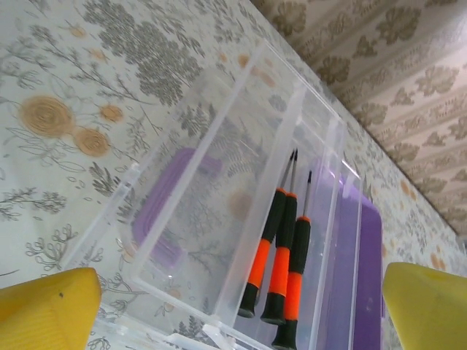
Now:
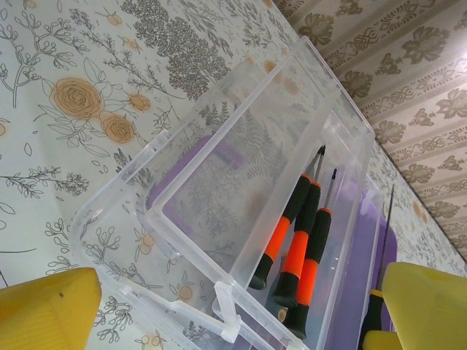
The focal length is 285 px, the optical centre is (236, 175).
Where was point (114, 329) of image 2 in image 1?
[104, 338]
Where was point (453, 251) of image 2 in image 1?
[444, 224]
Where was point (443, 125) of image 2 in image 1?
[423, 102]
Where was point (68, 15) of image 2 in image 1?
[28, 33]
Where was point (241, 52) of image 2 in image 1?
[213, 49]
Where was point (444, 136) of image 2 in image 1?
[425, 114]
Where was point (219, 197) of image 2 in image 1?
[200, 199]
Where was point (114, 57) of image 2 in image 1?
[81, 70]
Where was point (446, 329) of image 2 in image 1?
on the gripper
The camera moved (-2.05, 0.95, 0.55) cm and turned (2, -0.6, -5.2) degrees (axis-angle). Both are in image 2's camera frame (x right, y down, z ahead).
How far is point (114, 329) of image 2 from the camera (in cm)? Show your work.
Same point in image 1: (104, 338)
Lens distortion: small
Corrected for the turn = (104, 338) rotated by (-2, 0.6, 5.2) degrees = (90, 338)
Disparity in x = 90 - 114 = -24 px
Pixels from centre = 90 - 236 = -146 px
Depth = (focal length × move right - pixels from centre × move ahead) / disparity = (285 × (-2.05) - (-146) × 0.55) / (-24) = (-584.25 - (-80.3)) / (-24) = -503.95 / (-24) = 21.0 cm
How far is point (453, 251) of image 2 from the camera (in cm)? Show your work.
Same point in image 1: (444, 224)
Lens distortion: small
Corrected for the turn = (444, 224) rotated by (-2, 0.6, 5.2) degrees = (444, 254)
Disparity in x = 444 - 453 = -9 px, too small to triangulate
Estimated depth ≈ 75.7 cm
